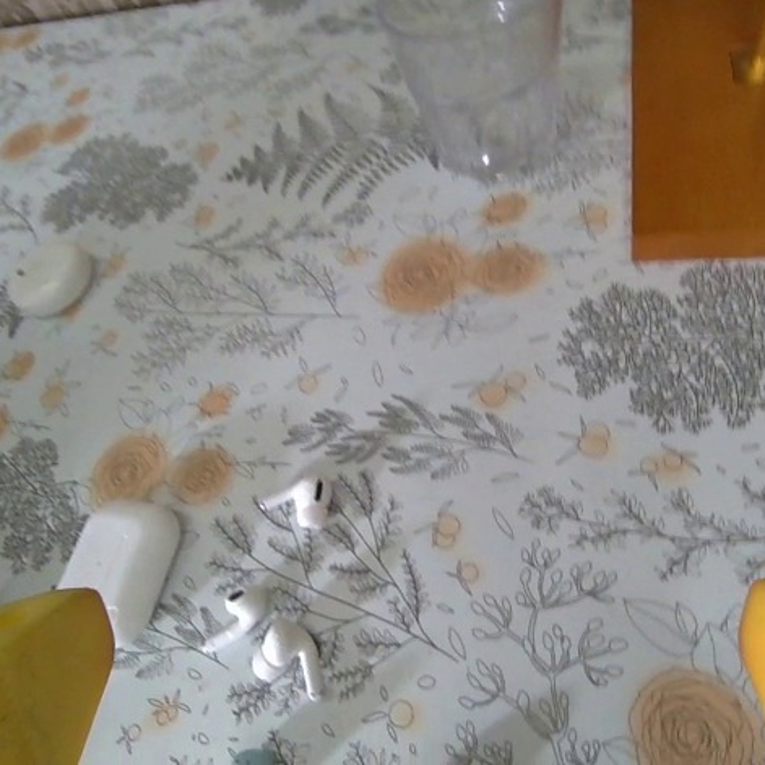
The earbuds: offset from the fingertips, in the hand frame, in metres? Round it. Answer in JSON. Use signs: + is right and up and forward.
Answer:
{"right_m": -0.05, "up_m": -0.12, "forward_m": 0.10}
The round white puck sits on which side of the fingers, left or right? Answer in JSON.
Answer:
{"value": "left"}
Is the white charging case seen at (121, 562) less than 0.4 m from the gripper's fingertips? Answer in JSON.
Answer:
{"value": true}
